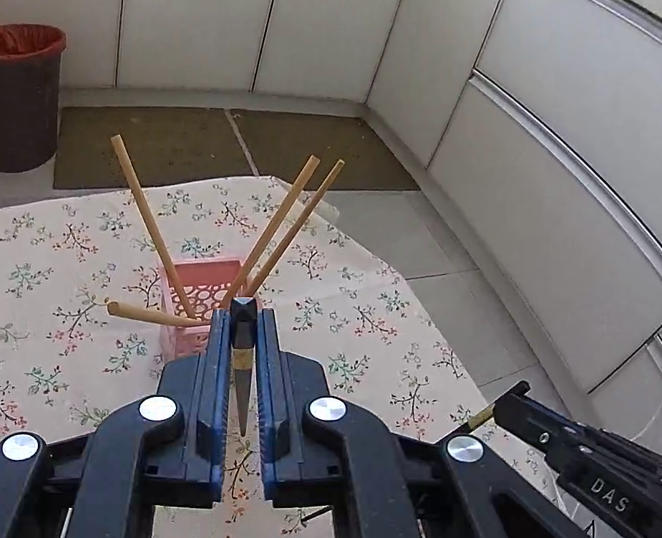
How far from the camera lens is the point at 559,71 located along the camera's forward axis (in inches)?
30.43

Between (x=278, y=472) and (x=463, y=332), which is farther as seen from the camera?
(x=463, y=332)

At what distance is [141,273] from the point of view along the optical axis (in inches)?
17.72

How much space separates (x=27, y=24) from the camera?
2.437ft

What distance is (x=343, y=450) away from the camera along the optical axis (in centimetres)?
7.1

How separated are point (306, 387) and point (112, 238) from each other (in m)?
0.450

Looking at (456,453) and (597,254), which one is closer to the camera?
(456,453)

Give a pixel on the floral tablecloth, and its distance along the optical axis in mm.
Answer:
(17, 319), 358 mm

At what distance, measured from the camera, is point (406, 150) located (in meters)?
1.309

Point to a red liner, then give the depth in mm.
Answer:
(27, 40), 754 mm

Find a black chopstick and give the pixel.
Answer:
[240,364]

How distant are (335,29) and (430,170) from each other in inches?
19.56

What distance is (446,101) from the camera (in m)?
1.090

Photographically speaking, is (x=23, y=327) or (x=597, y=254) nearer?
(x=23, y=327)

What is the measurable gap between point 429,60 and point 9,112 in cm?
107.5

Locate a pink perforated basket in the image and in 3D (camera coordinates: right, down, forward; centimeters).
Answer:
(200,289), at (-11.4, 1.9, 38.0)

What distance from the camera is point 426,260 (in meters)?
1.073

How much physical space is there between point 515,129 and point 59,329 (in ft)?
3.128

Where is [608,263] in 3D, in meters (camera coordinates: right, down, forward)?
(0.549, 0.008, 0.742)

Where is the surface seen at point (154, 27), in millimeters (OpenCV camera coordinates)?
(-437, -621, 950)

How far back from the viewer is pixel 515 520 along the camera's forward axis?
0.057 meters
